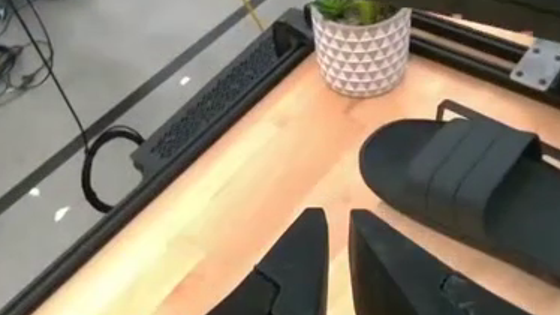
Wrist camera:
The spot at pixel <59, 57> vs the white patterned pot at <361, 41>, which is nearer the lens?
white patterned pot at <361, 41>

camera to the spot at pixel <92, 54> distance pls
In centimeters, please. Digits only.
227.6

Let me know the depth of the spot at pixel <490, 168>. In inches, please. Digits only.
13.5

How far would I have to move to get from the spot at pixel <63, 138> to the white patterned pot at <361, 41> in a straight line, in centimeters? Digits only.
165.6

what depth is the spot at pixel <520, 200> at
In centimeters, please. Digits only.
35.9

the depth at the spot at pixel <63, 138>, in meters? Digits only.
1.954

